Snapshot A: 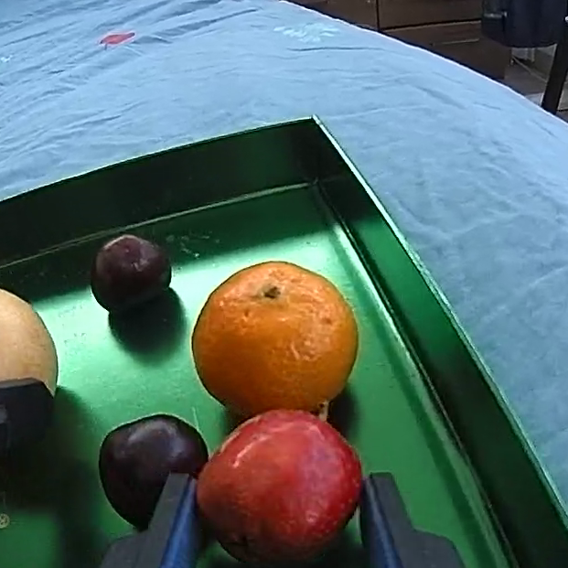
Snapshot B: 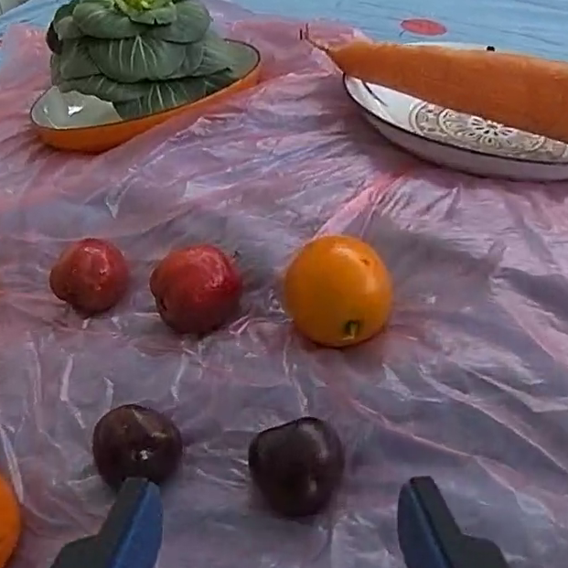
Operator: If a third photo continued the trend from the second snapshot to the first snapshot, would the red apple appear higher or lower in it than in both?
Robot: lower
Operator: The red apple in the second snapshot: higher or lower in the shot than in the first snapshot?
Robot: higher
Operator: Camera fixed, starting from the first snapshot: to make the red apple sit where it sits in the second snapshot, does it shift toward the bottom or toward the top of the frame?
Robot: toward the top
